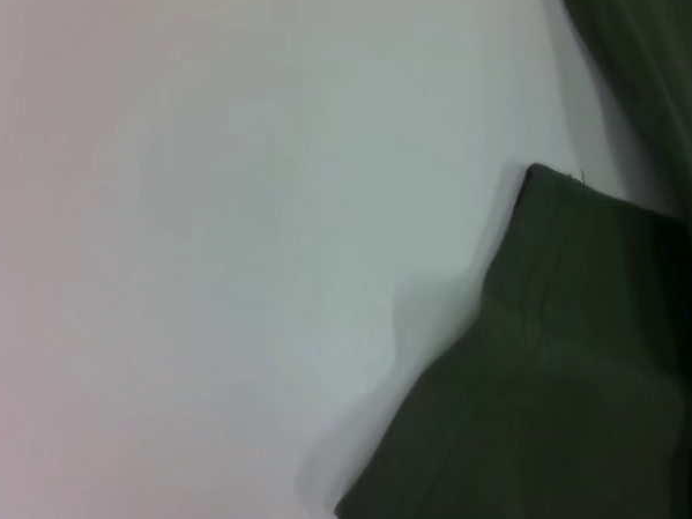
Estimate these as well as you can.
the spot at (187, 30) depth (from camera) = 244 millimetres
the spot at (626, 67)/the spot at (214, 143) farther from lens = the spot at (626, 67)
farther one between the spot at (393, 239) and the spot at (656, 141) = the spot at (656, 141)
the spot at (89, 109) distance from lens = 225 millimetres
